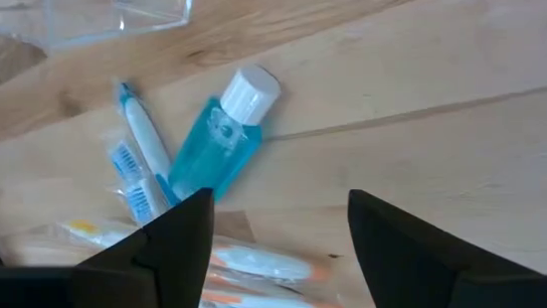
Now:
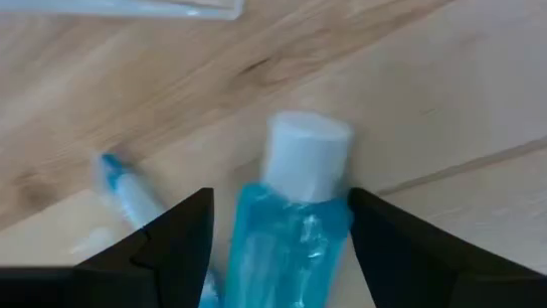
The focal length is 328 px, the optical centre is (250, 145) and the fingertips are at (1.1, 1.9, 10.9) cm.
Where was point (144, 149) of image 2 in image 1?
[144, 85]
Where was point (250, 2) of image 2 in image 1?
[193, 16]
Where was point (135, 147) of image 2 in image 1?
[139, 83]
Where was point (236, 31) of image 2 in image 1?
[185, 31]
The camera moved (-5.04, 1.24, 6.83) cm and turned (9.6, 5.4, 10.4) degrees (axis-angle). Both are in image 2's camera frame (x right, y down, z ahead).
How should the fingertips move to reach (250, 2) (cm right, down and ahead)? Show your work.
Same point in image 1: (193, 16)
Lens distortion: small
With the camera's turn undone = (193, 16) rotated by (-9.6, -5.4, -10.4) degrees = (147, 88)
Disparity in x = 147 - 250 = -103 px
Pixels from centre = 147 - 250 = -103 px
Depth = (focal length * move right - pixels from centre * move ahead) / disparity = (328 * (-5.04) - (-103) * 6.83) / (-103) = (-1653.12 - (-703.49)) / (-103) = -949.63 / (-103) = 9.2 cm
Right of the camera = (x - centre x) * depth / focal length = (250 - 250) * 9.2 / 328 = 0.0 cm
Down from the camera = (y - centre y) * depth / focal length = (2 - 145) * 9.2 / 328 = -4.0 cm
Offset = (right, down, depth) - fingertips = (0.0, -4.0, 9.2) - (1.1, 1.9, 10.9) = (-1.1, -5.9, -1.7) cm
Between the fingers? no
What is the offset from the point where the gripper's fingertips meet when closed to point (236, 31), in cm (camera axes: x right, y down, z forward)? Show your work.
Same point in image 1: (185, 31)
Lens distortion: small
With the camera's turn undone = (185, 31) rotated by (-9.6, -5.4, -10.4) degrees = (141, 103)
Disparity in x = 141 - 236 = -95 px
Pixels from centre = 141 - 250 = -109 px
Depth = (focal length * move right - pixels from centre * move ahead) / disparity = (328 * (-5.04) - (-109) * 6.83) / (-95) = (-1653.12 - (-744.47)) / (-95) = -908.65 / (-95) = 9.6 cm
Right of the camera = (x - centre x) * depth / focal length = (236 - 250) * 9.6 / 328 = -0.4 cm
Down from the camera = (y - centre y) * depth / focal length = (31 - 145) * 9.6 / 328 = -3.3 cm
Offset = (right, down, depth) - fingertips = (-0.4, -3.3, 9.6) - (1.1, 1.9, 10.9) = (-1.5, -5.2, -1.3) cm
Between the fingers? no
